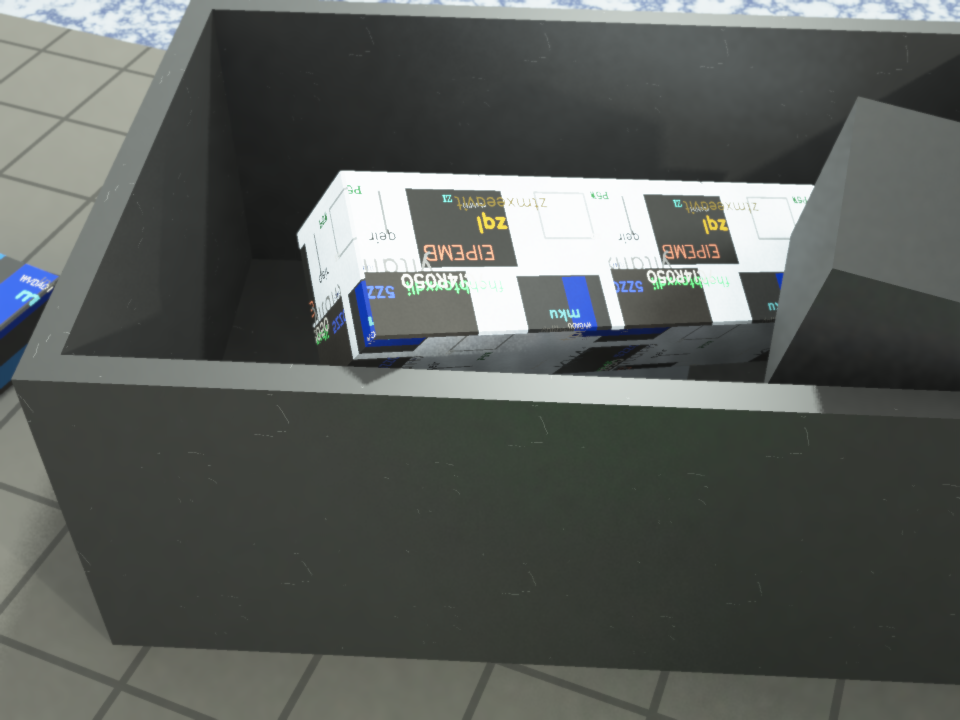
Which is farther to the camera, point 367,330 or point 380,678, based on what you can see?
point 380,678

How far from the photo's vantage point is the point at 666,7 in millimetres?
2483

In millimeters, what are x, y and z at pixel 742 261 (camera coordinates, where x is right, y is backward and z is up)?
(79, -353, 30)

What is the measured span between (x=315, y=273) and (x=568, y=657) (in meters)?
0.144

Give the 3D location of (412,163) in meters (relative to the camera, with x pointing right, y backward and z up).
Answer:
(-0.027, -0.467, 0.079)

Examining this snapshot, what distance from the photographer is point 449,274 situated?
305 millimetres

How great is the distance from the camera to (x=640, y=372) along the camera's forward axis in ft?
1.381

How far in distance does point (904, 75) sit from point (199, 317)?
0.897 feet

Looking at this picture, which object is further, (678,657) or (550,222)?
(678,657)

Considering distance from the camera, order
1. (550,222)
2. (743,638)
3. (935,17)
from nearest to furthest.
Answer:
(550,222) → (743,638) → (935,17)

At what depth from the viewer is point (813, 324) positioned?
0.994 feet

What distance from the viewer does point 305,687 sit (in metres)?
0.362

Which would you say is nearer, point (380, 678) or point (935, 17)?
point (380, 678)

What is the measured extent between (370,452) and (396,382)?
2.3cm

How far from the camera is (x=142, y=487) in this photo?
31.5 cm

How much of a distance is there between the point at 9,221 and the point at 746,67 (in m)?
0.329

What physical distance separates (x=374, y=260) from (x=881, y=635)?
189 millimetres

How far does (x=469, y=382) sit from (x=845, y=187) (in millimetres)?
108

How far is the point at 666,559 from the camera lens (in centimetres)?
32.7

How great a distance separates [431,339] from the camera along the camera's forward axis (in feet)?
0.978

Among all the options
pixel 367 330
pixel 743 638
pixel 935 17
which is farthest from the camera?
pixel 935 17

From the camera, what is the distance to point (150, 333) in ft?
1.205

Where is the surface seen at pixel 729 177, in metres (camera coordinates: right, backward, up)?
(0.099, -0.465, 0.073)
